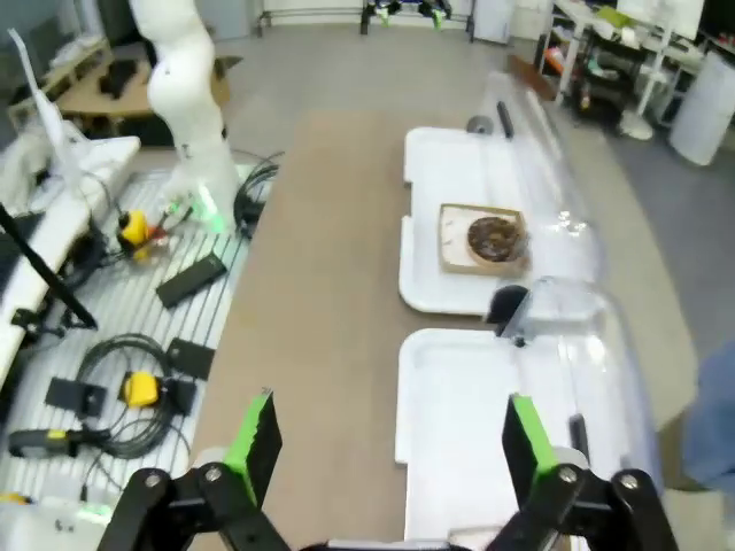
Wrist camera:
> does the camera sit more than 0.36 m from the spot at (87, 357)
Yes
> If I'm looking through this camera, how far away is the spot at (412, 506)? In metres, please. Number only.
0.42
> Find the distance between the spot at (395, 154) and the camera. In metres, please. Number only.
0.81
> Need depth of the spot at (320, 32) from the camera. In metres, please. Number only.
3.36
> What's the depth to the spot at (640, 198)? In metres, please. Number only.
2.06
